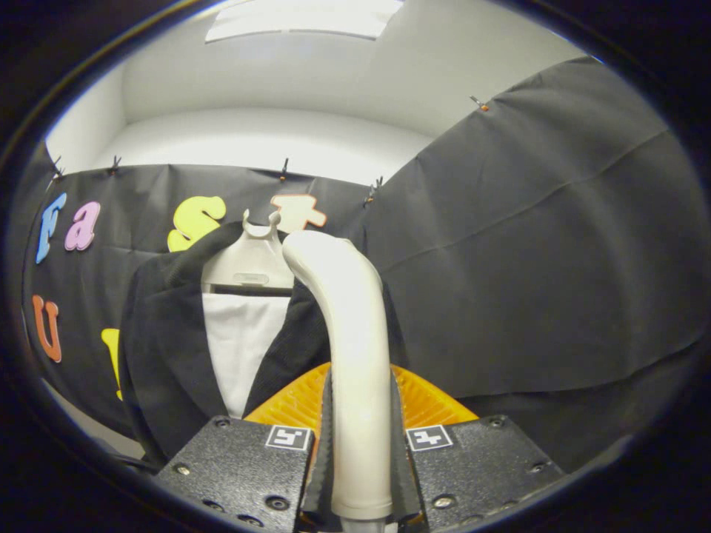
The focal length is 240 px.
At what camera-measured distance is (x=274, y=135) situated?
97.7cm

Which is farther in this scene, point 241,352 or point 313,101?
point 313,101

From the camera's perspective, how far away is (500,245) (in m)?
0.384

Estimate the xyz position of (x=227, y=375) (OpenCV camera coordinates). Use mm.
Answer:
(-147, 140, 214)

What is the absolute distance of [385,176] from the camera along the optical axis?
3.433ft

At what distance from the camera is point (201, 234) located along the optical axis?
0.601 m

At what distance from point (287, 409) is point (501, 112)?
0.658 m

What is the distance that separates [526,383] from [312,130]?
148.1 centimetres

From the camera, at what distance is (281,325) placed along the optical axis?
25.9 centimetres

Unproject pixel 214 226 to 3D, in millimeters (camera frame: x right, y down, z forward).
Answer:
(-432, -142, 628)

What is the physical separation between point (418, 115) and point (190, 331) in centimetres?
180.1

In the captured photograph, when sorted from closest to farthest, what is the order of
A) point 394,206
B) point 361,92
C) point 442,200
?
point 442,200 < point 394,206 < point 361,92

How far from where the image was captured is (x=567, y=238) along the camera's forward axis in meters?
0.261

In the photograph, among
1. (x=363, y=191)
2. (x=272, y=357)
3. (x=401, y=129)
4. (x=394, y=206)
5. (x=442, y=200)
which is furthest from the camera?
(x=401, y=129)

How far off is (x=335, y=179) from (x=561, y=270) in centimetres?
85.5

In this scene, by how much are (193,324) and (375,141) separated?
1467 mm

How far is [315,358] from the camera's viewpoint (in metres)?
0.241

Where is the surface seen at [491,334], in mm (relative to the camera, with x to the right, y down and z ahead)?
(246, 141, 366)

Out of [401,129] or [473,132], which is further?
[401,129]

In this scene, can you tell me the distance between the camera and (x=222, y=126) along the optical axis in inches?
34.22

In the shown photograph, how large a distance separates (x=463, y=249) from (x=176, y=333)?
0.515m

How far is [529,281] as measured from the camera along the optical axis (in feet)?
1.050

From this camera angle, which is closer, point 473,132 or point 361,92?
point 473,132
